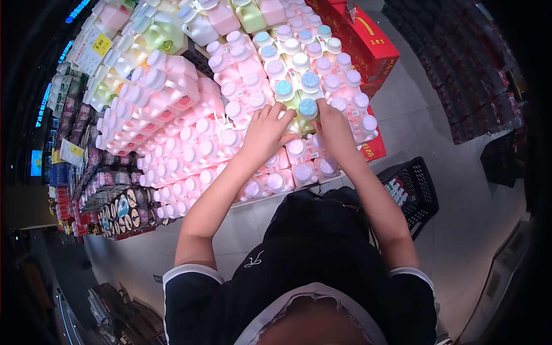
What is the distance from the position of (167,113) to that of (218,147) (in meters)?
0.152

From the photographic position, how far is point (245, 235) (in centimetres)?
148.8

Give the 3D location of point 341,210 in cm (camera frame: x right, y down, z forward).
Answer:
(18.5, 9.9, 41.5)

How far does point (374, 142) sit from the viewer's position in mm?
895

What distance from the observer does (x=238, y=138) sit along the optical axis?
1.270 ft

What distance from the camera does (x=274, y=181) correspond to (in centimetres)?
39.9

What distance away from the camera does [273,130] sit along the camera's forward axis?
32.5 cm

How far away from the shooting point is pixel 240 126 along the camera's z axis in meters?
0.439

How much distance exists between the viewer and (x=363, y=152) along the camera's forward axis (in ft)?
2.967

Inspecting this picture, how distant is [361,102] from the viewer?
0.343 meters

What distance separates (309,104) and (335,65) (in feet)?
0.524

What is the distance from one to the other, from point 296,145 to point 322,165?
73mm

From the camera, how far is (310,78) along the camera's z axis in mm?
329

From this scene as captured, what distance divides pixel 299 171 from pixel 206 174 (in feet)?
0.804

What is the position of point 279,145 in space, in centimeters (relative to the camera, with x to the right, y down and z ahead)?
(2.2, -5.1, 35.0)

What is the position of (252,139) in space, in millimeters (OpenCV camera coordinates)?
(-30, -60, 331)

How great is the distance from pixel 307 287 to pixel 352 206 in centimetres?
32.0

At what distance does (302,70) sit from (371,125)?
201 millimetres
